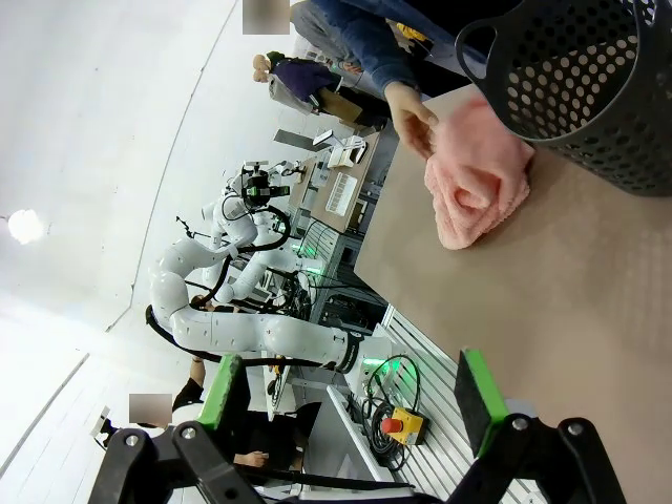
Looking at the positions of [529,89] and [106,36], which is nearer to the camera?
[529,89]

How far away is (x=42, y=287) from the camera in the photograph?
133.41 inches

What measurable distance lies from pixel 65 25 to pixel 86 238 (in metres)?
2.298

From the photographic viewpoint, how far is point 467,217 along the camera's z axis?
633 millimetres

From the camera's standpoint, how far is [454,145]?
1.891 ft

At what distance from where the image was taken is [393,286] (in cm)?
95.5

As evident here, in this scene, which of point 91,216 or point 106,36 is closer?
point 106,36

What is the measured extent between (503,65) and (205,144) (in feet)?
11.384

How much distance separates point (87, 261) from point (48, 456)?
2271 mm

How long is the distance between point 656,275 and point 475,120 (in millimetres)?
378

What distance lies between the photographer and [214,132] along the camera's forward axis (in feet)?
11.104

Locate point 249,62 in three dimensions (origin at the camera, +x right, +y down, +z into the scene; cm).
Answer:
(-83.7, -187.2, 320.9)

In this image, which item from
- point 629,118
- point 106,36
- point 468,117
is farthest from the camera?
point 106,36

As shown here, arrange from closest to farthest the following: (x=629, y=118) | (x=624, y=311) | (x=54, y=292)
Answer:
(x=629, y=118)
(x=624, y=311)
(x=54, y=292)

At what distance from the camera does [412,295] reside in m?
0.843

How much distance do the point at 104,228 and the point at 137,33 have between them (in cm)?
200.9

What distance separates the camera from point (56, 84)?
2.755 metres

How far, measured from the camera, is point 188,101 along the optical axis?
10.547ft

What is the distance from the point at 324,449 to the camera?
4.051 ft

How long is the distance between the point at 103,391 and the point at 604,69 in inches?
149.33

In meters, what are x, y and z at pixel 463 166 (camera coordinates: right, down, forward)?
(0.207, -0.152, 0.585)

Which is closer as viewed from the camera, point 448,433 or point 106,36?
point 448,433

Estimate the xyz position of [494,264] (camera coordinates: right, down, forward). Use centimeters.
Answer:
(26.7, 0.8, 60.9)
